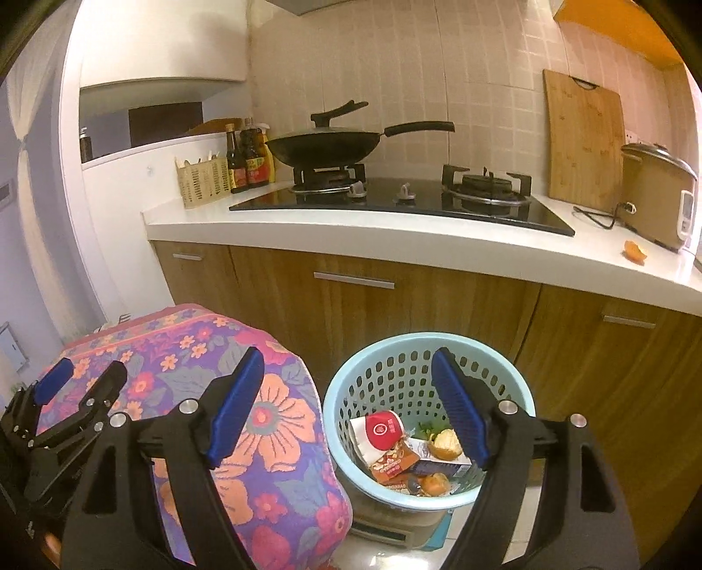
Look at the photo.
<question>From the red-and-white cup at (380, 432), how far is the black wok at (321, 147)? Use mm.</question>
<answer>about 594 mm</answer>
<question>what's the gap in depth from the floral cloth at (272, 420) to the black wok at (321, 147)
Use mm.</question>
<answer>about 346 mm</answer>
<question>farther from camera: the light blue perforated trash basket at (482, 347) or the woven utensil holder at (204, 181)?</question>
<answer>the woven utensil holder</answer>
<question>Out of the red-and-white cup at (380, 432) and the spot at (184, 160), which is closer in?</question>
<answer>the red-and-white cup at (380, 432)</answer>
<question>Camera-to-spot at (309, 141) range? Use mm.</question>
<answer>about 554 mm</answer>
